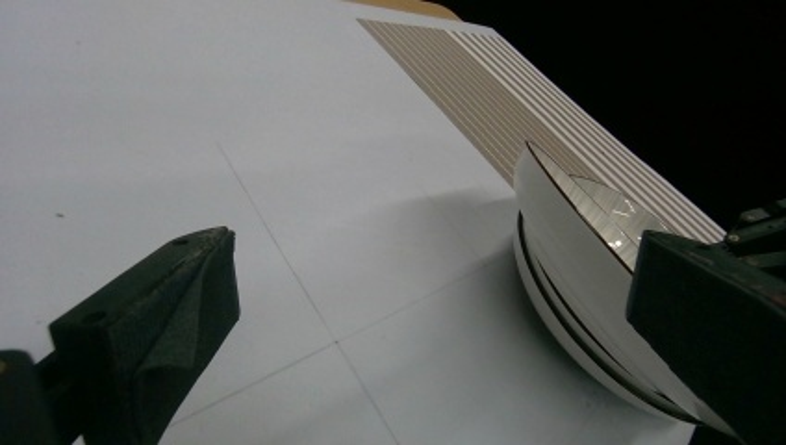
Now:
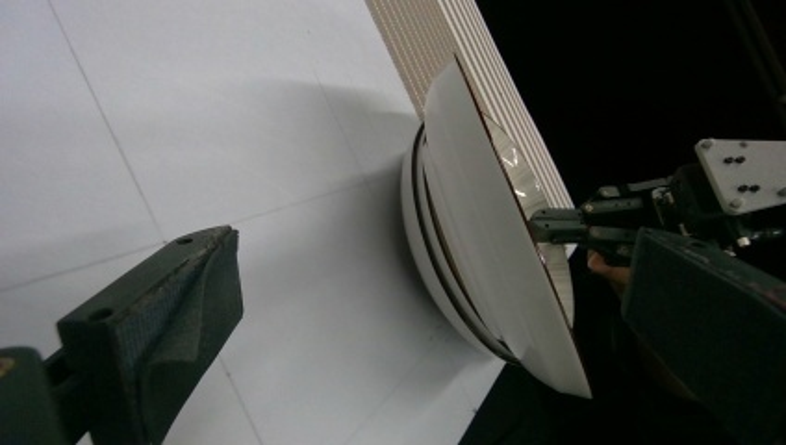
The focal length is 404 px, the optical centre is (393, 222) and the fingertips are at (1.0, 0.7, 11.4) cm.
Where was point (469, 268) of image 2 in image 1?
[594, 318]
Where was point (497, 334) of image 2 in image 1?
[650, 385]
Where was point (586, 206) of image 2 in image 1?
[730, 237]
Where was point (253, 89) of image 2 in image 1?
[376, 214]
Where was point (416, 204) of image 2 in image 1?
[533, 275]
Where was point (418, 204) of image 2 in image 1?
[534, 274]
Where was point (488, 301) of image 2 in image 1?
[622, 348]
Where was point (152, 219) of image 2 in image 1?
[326, 326]
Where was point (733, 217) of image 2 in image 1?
out of view
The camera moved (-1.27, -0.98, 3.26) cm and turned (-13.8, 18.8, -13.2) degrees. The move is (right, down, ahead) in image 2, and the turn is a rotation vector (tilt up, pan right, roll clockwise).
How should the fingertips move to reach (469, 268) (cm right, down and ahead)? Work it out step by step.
In image 1: (594, 318)
Lens distortion: small
With the camera's turn undone = (594, 318) rotated by (13.8, -18.8, 13.2) degrees = (431, 239)
Shift in x = 431 - 469 = -38 px
Pixels from centre = 431 - 393 = 38 px
Depth = (focal length * move right - pixels from centre * move ahead) / shift = (404 * (-1.27) - 38 * 3.26) / (-38) = (-513.08 - 123.88) / (-38) = -636.96 / (-38) = 16.8 cm
Right of the camera = (x - centre x) * depth / focal length = (469 - 393) * 16.8 / 404 = 3.2 cm
Down from the camera = (y - centre y) * depth / focal length = (268 - 222) * 16.8 / 404 = 1.9 cm
From the fingertips = (right, down, depth) - fingertips = (3.2, 1.9, 16.8) - (1.0, 0.7, 11.4) = (2.2, 1.2, 5.4) cm
Is that point where the fingertips would close? no
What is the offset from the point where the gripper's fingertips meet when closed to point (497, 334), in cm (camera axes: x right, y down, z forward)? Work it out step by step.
In image 1: (650, 385)
Lens distortion: small
With the camera's turn undone = (650, 385) rotated by (13.8, -18.8, 13.2) degrees = (457, 298)
Shift in x = 457 - 497 = -40 px
Pixels from centre = 457 - 393 = 64 px
Depth = (focal length * move right - pixels from centre * move ahead) / shift = (404 * (-1.27) - 64 * 3.26) / (-40) = (-513.08 - 208.64) / (-40) = -721.72 / (-40) = 18.0 cm
Right of the camera = (x - centre x) * depth / focal length = (497 - 393) * 18.0 / 404 = 4.6 cm
Down from the camera = (y - centre y) * depth / focal length = (334 - 222) * 18.0 / 404 = 5.0 cm
From the fingertips = (right, down, depth) - fingertips = (4.6, 5.0, 18.0) - (1.0, 0.7, 11.4) = (3.6, 4.3, 6.6) cm
Is that point where the fingertips would close? no
